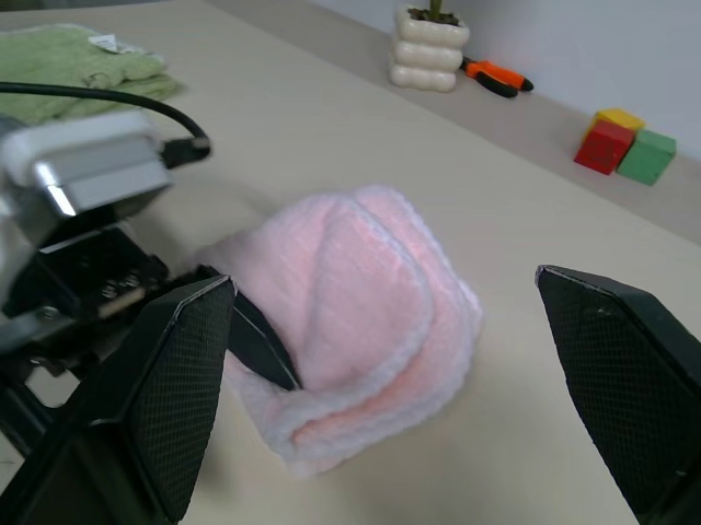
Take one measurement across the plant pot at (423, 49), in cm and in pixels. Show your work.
Real size: about 8.6 cm
Opposite edges: (392, 43), (461, 57)
Size in pixels = sqrt((461 - 392)^2 + (57 - 43)^2) = 70 px
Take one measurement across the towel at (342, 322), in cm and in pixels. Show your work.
Real size: about 12.3 cm
Opposite edges: (284, 210), (398, 431)
Size in pixels = sqrt((398 - 284)^2 + (431 - 210)^2) = 249 px
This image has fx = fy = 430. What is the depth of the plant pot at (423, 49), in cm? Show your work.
Distance from the camera = focal length * real size / size in pixels = 430 * 8.6 / 70 = 52.8 cm
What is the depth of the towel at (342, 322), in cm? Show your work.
Distance from the camera = focal length * real size / size in pixels = 430 * 12.3 / 249 = 21.2 cm
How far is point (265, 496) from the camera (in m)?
0.183
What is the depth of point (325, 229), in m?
0.213
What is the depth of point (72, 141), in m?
0.122
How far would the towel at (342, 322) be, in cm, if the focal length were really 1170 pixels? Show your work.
Distance from the camera = focal length * real size / size in pixels = 1170 * 12.3 / 249 = 57.8 cm
